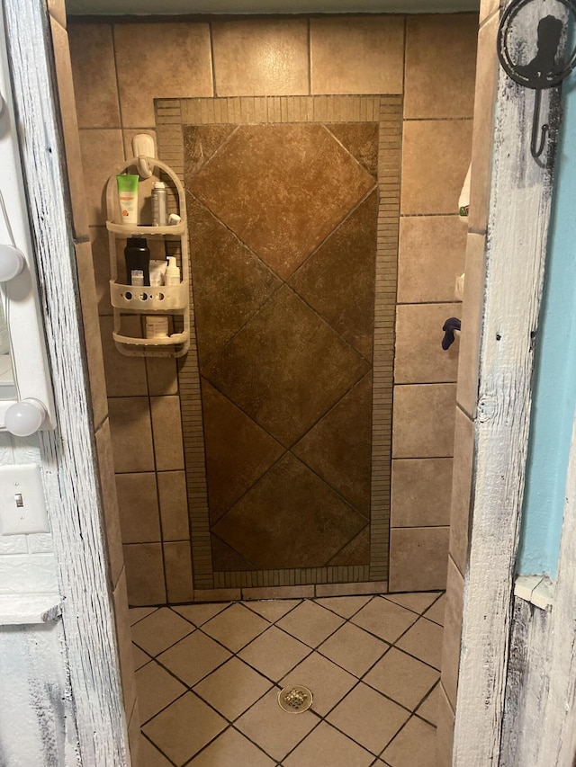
the hanging shower caddy seen at x=148, y=292 minus the spot at pixel x=485, y=306 depth: 0.91m
the dark bottle seen at x=137, y=262 minus the spot at pixel x=47, y=247 depth: 0.97m
dist the hanging shower caddy seen at x=148, y=292 to the dark bottle seen at x=137, y=262: 0.11m
